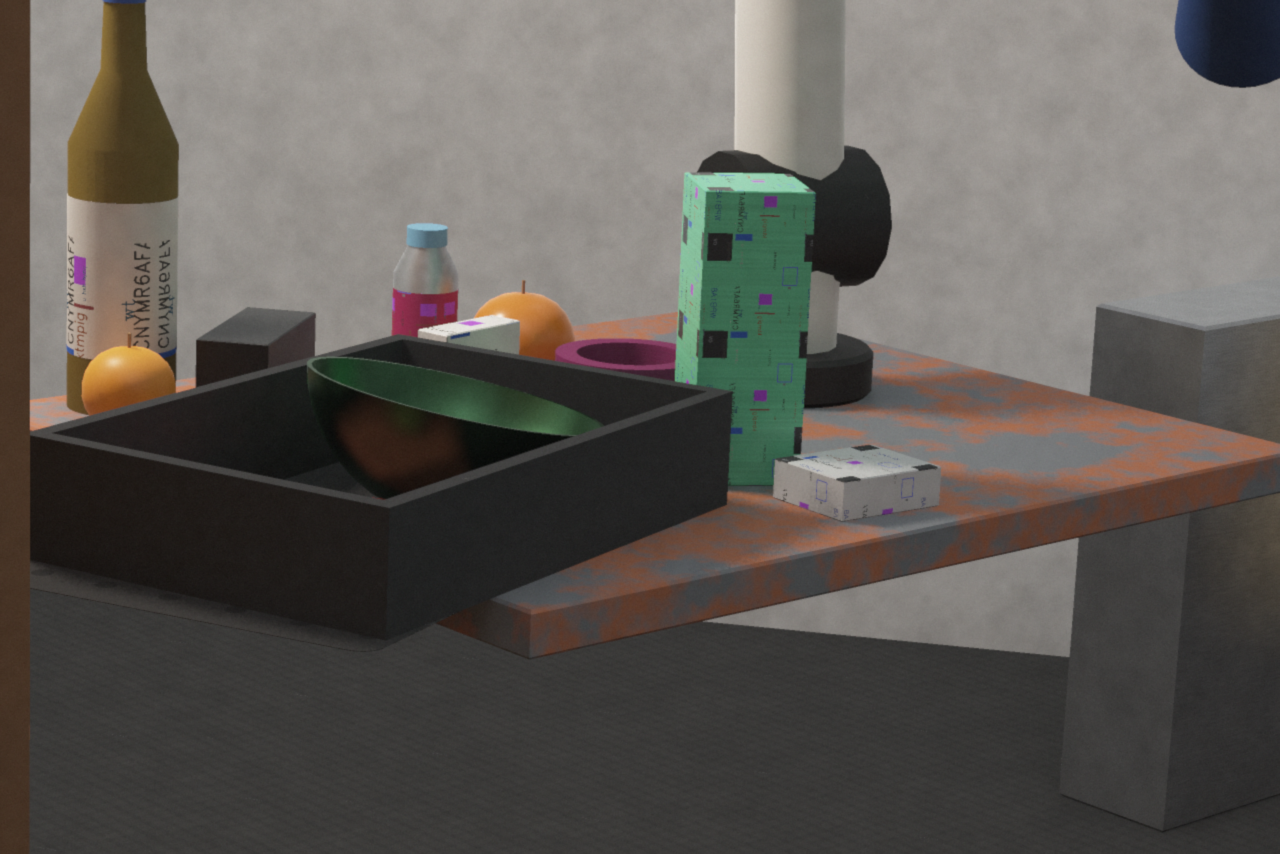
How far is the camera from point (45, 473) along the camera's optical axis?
1911 millimetres

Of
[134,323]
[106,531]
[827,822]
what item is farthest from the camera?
[827,822]

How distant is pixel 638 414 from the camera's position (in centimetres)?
213.2

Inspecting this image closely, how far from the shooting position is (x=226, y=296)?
4648mm

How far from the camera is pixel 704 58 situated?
174.91 inches

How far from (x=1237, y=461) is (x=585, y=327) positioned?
59.1 cm

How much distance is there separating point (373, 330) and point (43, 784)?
99.7 centimetres

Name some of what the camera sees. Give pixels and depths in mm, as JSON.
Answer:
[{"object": "bowl", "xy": [422, 438], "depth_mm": 1956}]

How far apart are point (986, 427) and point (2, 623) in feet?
3.096

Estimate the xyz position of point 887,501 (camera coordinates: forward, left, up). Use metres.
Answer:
(2.116, -0.159, -0.048)

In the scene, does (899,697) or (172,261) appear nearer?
(172,261)

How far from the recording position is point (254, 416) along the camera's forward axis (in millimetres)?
2088

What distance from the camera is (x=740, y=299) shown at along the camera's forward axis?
2142 mm

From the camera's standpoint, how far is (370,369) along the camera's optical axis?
2.108 meters

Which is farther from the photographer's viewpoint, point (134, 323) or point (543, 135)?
point (543, 135)

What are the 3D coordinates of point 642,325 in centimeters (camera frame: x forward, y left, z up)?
(267.6, -0.2, 8.2)

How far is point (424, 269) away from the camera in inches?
95.21

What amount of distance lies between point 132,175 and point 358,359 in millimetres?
257
